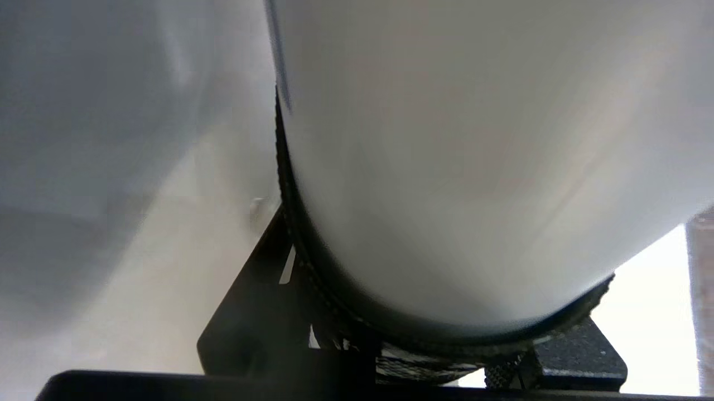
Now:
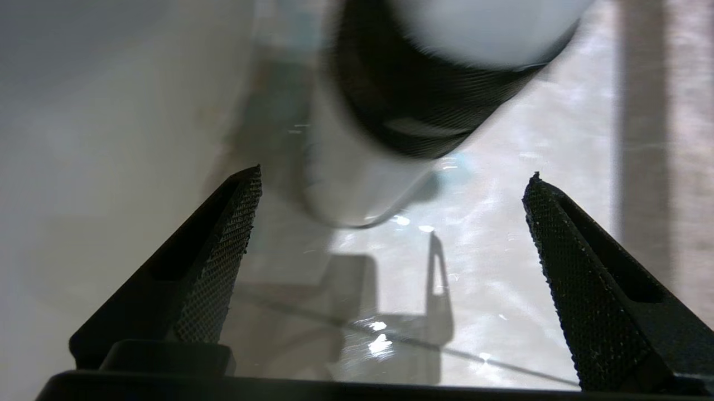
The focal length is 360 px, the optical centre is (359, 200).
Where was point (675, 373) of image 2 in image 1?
on the gripper
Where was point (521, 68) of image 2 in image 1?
moved
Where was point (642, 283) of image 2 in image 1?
on the gripper
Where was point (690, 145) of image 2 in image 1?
out of view
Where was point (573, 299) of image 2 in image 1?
on the gripper
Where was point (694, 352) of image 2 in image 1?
on the gripper
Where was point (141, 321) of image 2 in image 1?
on the gripper
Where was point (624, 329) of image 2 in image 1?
on the gripper
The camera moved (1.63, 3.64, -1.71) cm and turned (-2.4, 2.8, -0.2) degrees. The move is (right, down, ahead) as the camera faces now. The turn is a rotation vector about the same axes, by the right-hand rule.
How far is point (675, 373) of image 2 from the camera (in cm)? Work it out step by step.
Match in image 1: it moves with the camera, so can't triangulate
Estimated depth ≈ 6.1 cm
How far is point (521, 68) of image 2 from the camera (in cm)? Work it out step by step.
Match in image 1: it moved, so can't triangulate
Estimated depth ≈ 8.2 cm
